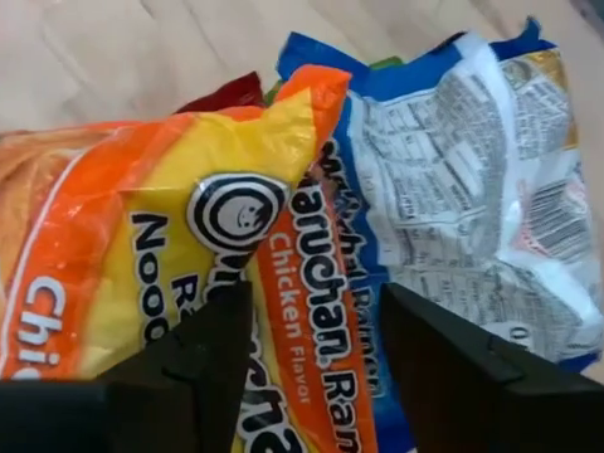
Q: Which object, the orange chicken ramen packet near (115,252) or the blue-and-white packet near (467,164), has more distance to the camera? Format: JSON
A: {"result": "blue-and-white packet"}
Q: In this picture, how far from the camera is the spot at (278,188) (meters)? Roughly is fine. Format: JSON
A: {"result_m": 0.09}
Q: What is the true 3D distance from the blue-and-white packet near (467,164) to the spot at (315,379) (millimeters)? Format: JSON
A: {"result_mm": 78}
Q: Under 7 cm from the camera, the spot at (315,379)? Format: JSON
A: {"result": false}
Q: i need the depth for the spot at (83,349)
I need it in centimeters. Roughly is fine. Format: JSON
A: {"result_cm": 8}
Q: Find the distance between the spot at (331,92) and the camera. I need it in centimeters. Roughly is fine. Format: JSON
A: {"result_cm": 9}
